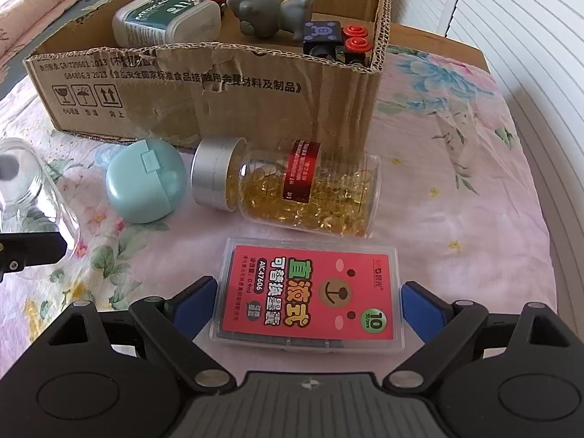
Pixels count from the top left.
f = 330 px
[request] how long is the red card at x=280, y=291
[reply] ~7.7 cm
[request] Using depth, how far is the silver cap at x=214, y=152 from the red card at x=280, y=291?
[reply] ~7.4 cm
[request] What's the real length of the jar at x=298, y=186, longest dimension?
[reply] ~9.6 cm
